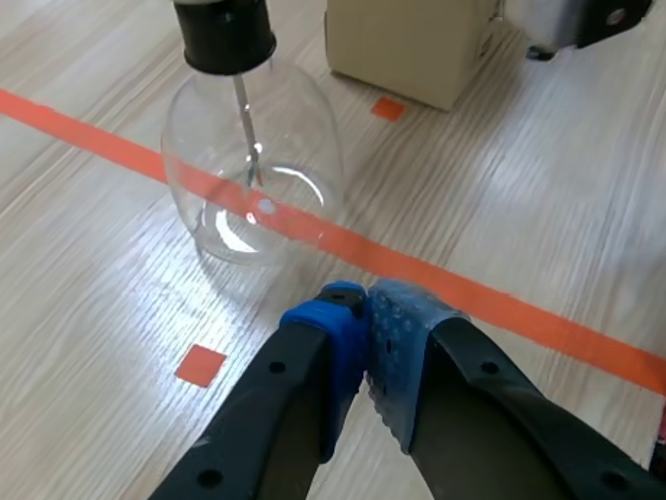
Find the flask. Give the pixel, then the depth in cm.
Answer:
[245,157], 26.9 cm

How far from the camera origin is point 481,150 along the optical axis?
0.371 metres

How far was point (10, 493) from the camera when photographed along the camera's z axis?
0.250 m

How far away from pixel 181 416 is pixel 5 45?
35.7 cm

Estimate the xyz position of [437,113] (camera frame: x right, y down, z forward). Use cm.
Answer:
(7.1, -9.2, 39.3)

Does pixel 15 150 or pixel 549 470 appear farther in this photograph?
pixel 15 150

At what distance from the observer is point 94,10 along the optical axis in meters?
0.477

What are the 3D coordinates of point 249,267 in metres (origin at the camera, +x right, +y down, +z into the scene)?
(-0.047, 0.010, 0.321)

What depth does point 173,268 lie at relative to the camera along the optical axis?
0.323 meters

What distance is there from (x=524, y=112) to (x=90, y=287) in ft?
0.978

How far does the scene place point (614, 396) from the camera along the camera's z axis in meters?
0.271

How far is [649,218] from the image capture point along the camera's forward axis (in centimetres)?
33.3

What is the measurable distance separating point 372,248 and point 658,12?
317mm

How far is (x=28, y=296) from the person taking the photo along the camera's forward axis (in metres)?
0.313

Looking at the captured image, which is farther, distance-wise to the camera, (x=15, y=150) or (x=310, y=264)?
(x=15, y=150)

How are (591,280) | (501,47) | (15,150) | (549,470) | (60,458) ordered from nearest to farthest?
(549,470)
(60,458)
(591,280)
(15,150)
(501,47)

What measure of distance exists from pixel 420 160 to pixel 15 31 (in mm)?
350

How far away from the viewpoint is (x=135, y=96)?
0.411 meters
